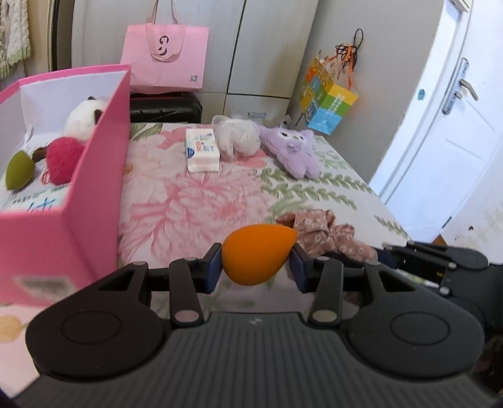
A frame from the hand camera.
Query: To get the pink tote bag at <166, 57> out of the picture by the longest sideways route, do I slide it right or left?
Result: right
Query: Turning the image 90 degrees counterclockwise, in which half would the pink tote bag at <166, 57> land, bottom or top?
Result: bottom
